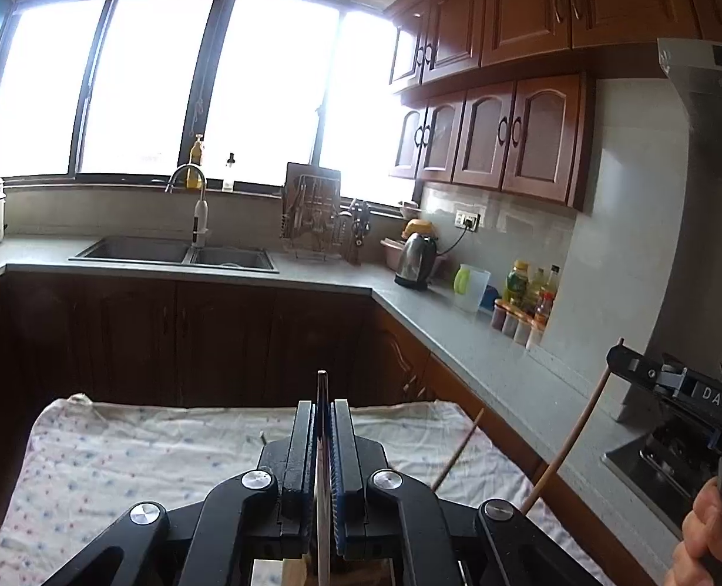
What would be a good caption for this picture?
A black gripper holds a slender stick above a cloth-covered table in a sunlit kitchen.
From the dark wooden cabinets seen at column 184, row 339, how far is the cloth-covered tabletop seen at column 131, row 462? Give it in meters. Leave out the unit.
0.9
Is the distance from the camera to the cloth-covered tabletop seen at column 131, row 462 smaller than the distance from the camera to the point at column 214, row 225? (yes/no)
yes
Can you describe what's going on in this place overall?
This is a home kitchen with reddish-brown wooden cabinets, a pale countertop running around the corner and bright windows above the sink. In the foreground, a black gripper hovers over a table covered with a patterned cloth, holding a thin upright stick between its jaws. A hand and part of another black device show at the right edge.
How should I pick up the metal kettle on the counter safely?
Lift it by its handle and keep your hand off the metal body, since it could be hot.
